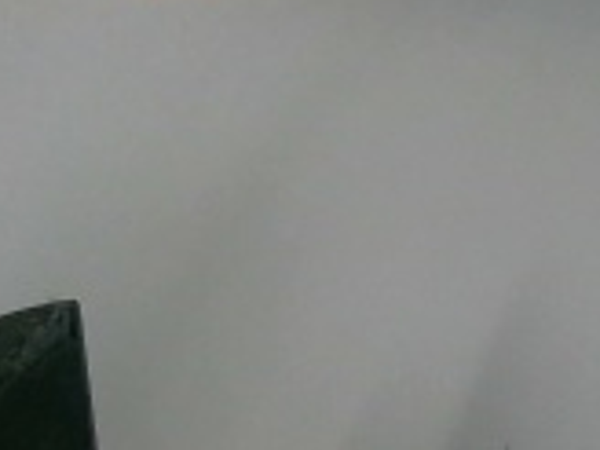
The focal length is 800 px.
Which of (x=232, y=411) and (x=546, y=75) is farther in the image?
(x=546, y=75)

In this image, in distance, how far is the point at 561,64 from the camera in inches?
9.18

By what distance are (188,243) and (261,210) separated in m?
0.02

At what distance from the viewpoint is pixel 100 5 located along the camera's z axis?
0.24 metres

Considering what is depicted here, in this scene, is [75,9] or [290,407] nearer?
[290,407]

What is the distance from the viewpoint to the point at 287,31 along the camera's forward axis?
0.769 feet

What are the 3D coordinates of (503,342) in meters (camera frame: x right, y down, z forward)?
(0.047, 0.027, 0.179)

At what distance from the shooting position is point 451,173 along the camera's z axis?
207 mm

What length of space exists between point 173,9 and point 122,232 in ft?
0.25

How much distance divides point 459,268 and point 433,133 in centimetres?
4.3

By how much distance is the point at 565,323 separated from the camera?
18.2 centimetres

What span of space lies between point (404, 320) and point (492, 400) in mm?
27

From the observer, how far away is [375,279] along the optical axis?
0.19 m

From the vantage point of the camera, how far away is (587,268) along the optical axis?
191 millimetres

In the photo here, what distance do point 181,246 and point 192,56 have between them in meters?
0.06

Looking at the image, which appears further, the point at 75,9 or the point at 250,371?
the point at 75,9

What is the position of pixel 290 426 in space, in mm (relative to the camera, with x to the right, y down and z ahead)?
(-1, 42, 166)

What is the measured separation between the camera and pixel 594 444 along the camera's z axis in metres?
0.17

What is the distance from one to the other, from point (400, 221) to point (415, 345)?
35 mm

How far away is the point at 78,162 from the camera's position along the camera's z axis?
0.20 meters

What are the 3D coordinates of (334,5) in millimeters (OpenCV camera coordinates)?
(11, -65, 242)
